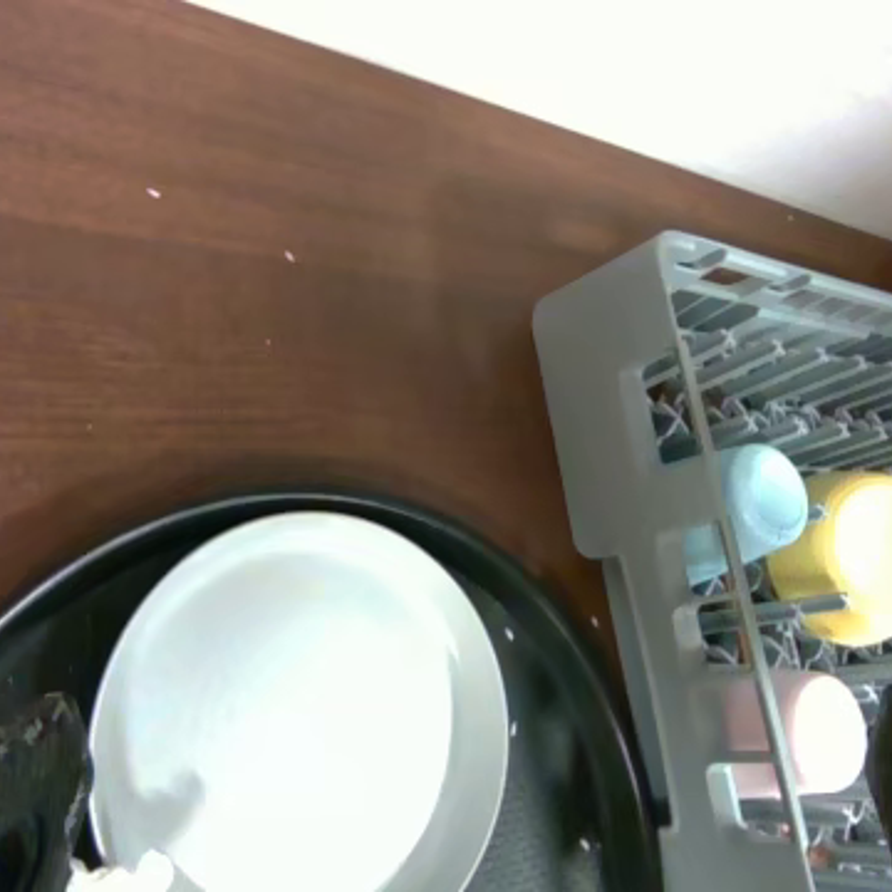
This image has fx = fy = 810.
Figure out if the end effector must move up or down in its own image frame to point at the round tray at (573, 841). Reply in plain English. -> For pointing at the round tray at (573, 841), the required shift in the wrist image is down.
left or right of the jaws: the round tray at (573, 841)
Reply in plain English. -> Horizontally, the round tray at (573, 841) is offset from the gripper to the right.
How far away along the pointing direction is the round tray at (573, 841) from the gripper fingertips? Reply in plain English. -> The approach-axis offset between the TCP and the round tray at (573, 841) is 21.2 centimeters.
